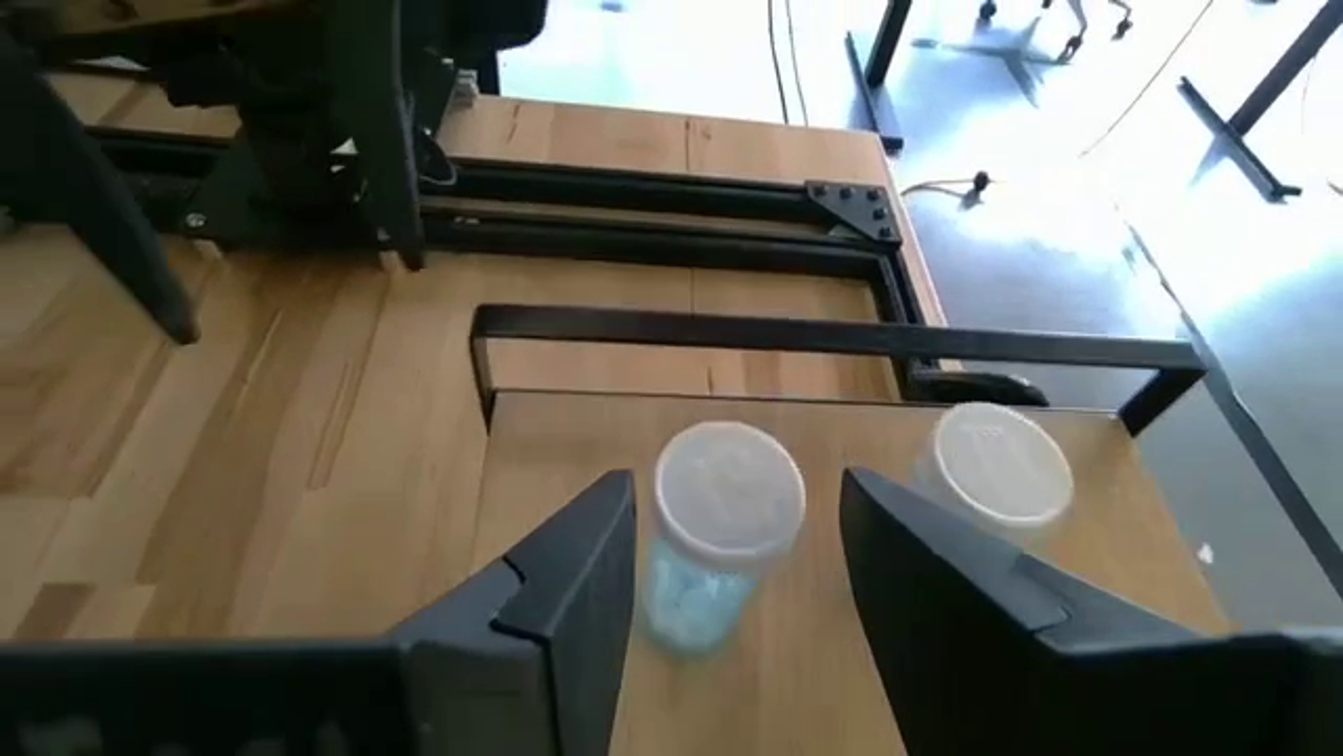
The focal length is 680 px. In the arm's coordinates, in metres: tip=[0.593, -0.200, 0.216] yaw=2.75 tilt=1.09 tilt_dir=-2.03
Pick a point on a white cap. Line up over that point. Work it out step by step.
White cap: at (729, 492)
Where the gripper would land: (743, 510)
Offset right in the image ≈ -0.002 m
Offset up in the image ≈ 0.003 m
Image right, in the arm's axes = (cos(yaw), sin(yaw)) = (cos(2.75), sin(2.75)) = (-0.924, 0.382)
Image up, in the arm's axes = (-sin(yaw), cos(yaw)) = (-0.382, -0.924)
Move = offset right × image right + offset up × image up = -0.002 × (-0.924, 0.382) + 0.003 × (-0.382, -0.924) = (0.001, -0.004) m
Goal = tip + move = (0.593, -0.200) + (0.001, -0.004) = (0.594, -0.204) m
Distance to move = √(0.001² + (-0.004)²) = 0.004 m
Lined up to begin with (within 0.02 m)? 0.004 < 0.02, so yes
